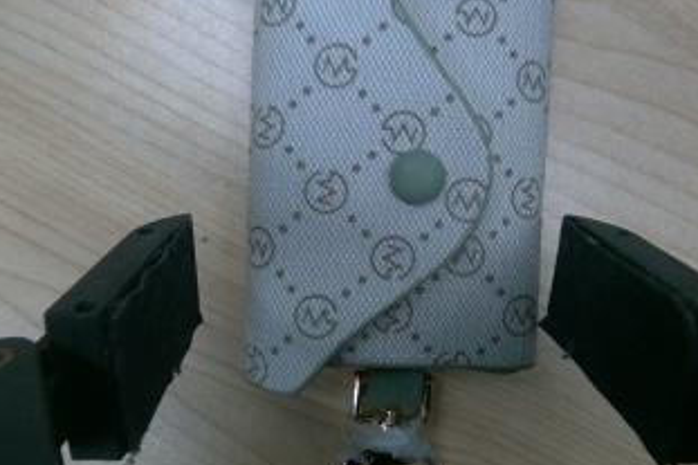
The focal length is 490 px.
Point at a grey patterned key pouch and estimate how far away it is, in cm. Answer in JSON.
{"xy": [407, 25], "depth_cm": 9.3}
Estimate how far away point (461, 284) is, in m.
0.099
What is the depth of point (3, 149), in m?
0.118
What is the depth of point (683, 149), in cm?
12.0
